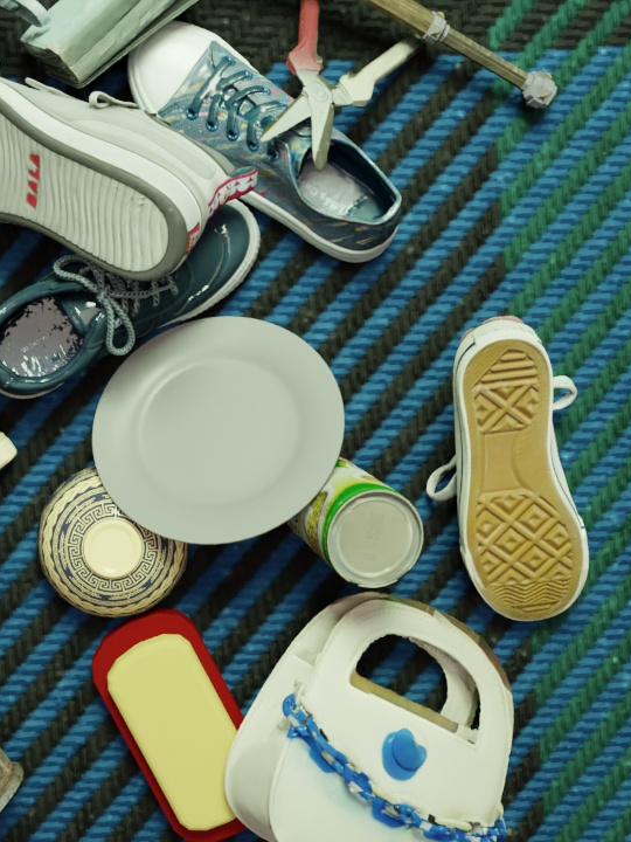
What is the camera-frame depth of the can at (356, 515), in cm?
74.4
